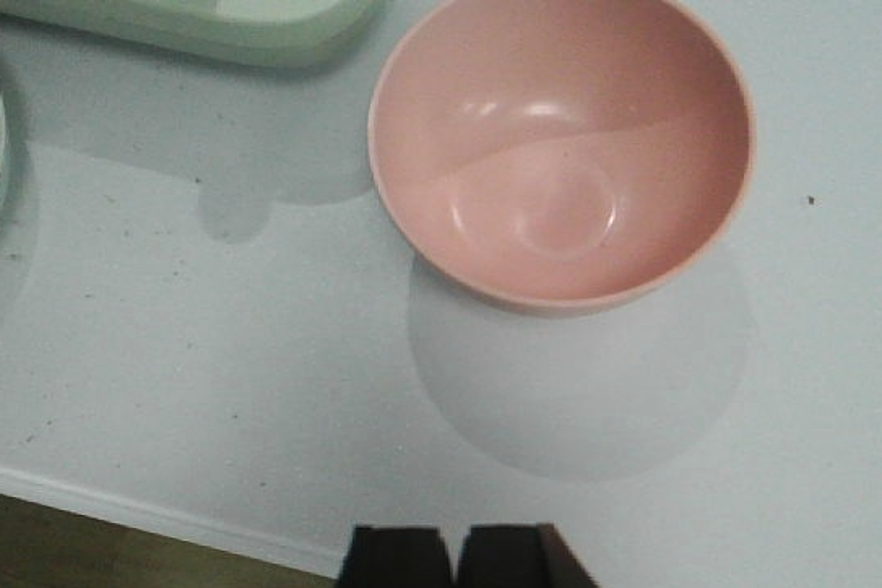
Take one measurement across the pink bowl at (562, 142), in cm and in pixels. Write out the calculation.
Real size ≈ 13.2 cm
Opposite edges: (371, 156), (751, 156)
Size in the image = 751 - 371 = 380 px
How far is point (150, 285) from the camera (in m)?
0.327
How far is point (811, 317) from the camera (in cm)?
31.2
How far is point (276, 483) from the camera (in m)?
0.302
